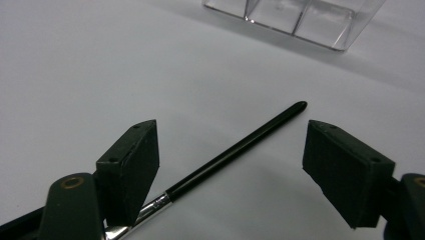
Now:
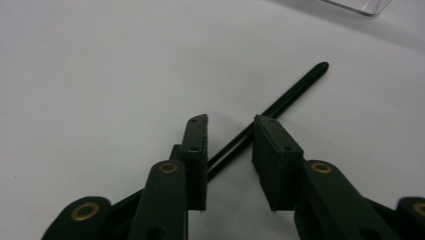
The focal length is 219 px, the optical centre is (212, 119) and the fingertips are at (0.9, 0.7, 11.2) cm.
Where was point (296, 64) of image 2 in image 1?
[276, 97]
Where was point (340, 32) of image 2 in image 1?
[314, 66]
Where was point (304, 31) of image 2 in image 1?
[282, 66]
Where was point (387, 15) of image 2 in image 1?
[354, 51]
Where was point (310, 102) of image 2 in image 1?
[287, 134]
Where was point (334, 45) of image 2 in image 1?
[309, 78]
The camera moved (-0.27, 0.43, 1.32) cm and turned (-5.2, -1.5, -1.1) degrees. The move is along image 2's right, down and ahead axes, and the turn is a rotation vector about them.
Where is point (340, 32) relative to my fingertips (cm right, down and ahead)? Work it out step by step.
In image 1: (314, 66)
Lens distortion: small
With the camera's turn undone = (314, 66) rotated by (5.2, 1.5, 1.1) degrees = (325, 46)
Shift in x = 325 - 340 = -15 px
Pixels from centre = 325 - 212 = 113 px
Depth = (focal length * move right - pixels from centre * move ahead) / shift = (219 * (-0.27) - 113 * 1.32) / (-15) = (-59.13 - 149.16) / (-15) = -208.29 / (-15) = 13.9 cm
Right of the camera = (x - centre x) * depth / focal length = (340 - 212) * 13.9 / 219 = 8.1 cm
Down from the camera = (y - centre y) * depth / focal length = (32 - 119) * 13.9 / 219 = -5.5 cm
Offset = (right, down, depth) - fingertips = (8.1, -5.5, 13.9) - (0.9, 0.7, 11.2) = (7.2, -6.2, 2.7) cm
Would the fingertips close on that exact spot? no
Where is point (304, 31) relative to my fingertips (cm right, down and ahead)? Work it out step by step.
In image 1: (282, 66)
Lens distortion: small
With the camera's turn undone = (282, 66) rotated by (5.2, 1.5, 1.1) degrees = (292, 45)
Shift in y = 45 - 31 = 14 px
Pixels from centre = 45 - 119 = -74 px
Depth = (focal length * move down - pixels from centre * move ahead) / shift = (219 * 0.43 - (-74) * 1.32) / 14 = (94.17 - (-97.68)) / 14 = 191.85 / 14 = 13.7 cm
Right of the camera = (x - centre x) * depth / focal length = (304 - 212) * 13.7 / 219 = 5.8 cm
Down from the camera = (y - centre y) * depth / focal length = (31 - 119) * 13.7 / 219 = -5.5 cm
Offset = (right, down, depth) - fingertips = (5.8, -5.5, 13.7) - (0.9, 0.7, 11.2) = (4.9, -6.2, 2.5) cm
Would the fingertips close on that exact spot? no
